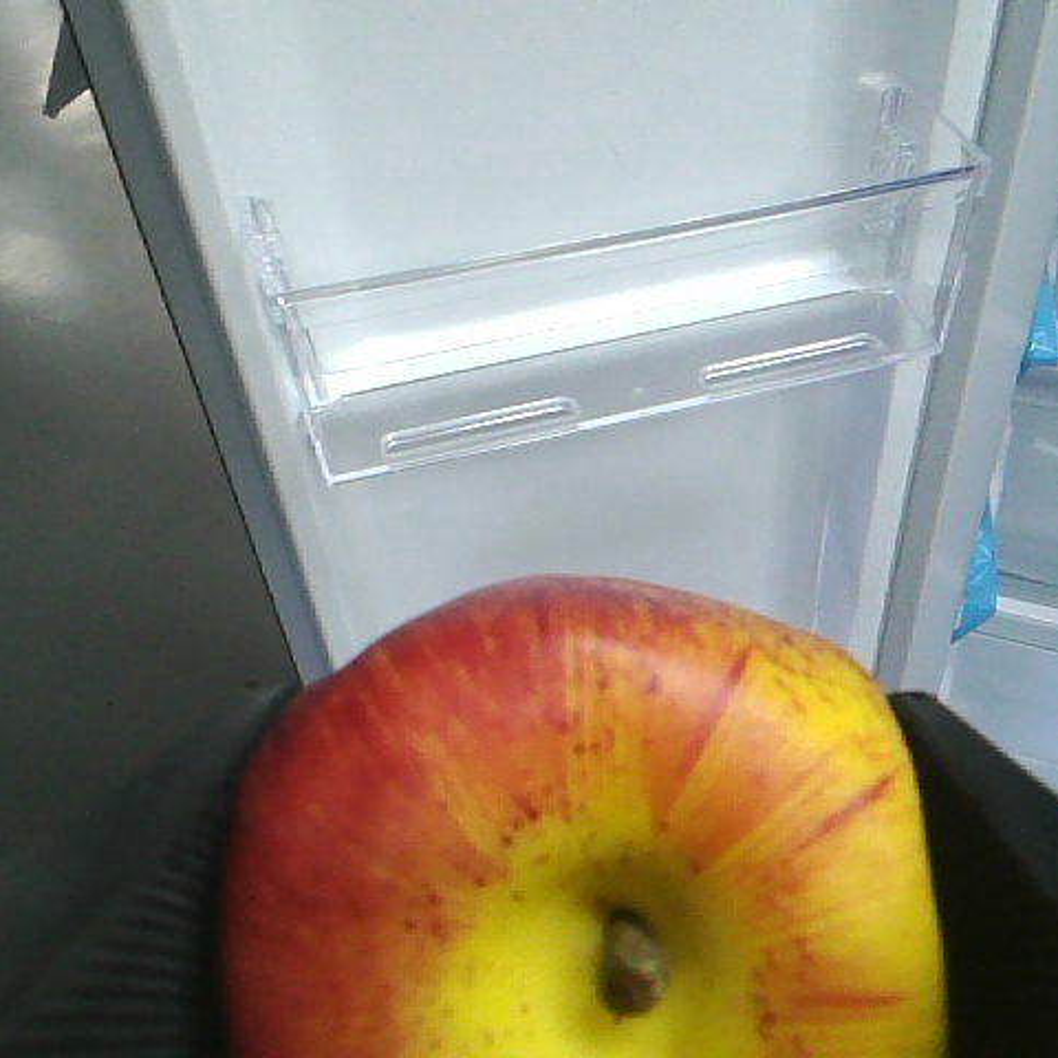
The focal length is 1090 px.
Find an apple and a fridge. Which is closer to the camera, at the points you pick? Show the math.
Apple: pixel (589, 816), depth ≈ 8.9 cm
Fridge: pixel (613, 287), depth ≈ 48.3 cm
Depths: 8.9 < 48.3
Closer to the camera: apple
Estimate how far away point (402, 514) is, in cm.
53.7
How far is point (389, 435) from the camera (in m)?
0.44
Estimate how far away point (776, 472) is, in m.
0.60
